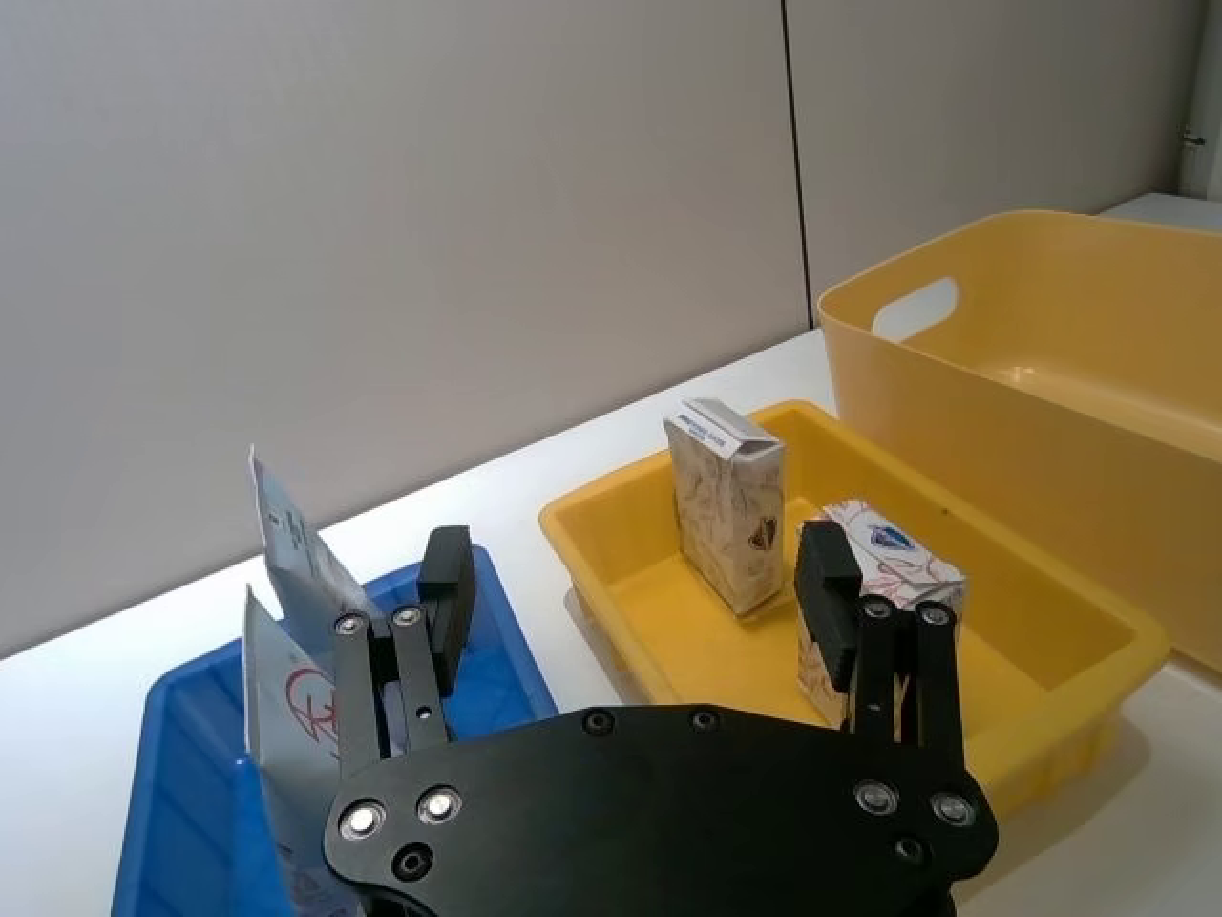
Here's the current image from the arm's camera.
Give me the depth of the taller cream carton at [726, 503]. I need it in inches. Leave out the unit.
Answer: 15.2
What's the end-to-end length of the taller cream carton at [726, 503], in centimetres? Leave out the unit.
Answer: 11.7
